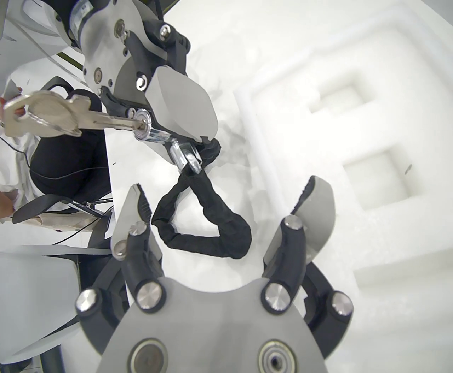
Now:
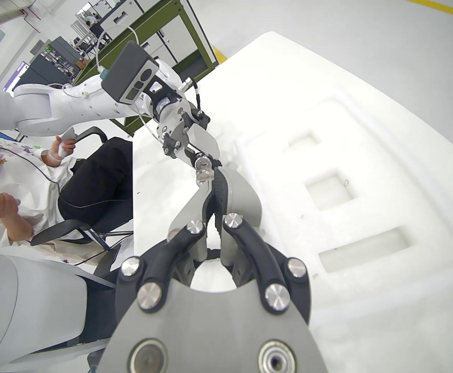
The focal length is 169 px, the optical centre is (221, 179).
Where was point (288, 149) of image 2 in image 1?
[318, 107]
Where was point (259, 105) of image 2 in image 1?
[271, 34]
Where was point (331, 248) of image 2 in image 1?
[374, 264]
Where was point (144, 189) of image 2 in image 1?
[120, 158]
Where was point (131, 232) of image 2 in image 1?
hidden
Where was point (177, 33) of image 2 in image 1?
out of view
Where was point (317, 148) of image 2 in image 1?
[366, 108]
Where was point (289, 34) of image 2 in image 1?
out of view
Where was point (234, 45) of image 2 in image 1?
out of view
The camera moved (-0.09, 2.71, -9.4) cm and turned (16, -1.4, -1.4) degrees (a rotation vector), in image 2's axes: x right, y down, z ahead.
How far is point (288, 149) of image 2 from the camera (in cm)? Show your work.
Same point in image 1: (318, 107)
Lens distortion: too large to triangulate
Depth ≈ 28.8 cm
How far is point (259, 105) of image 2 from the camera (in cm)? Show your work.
Same point in image 1: (271, 34)
Lens distortion: too large to triangulate
Depth ≈ 38.8 cm
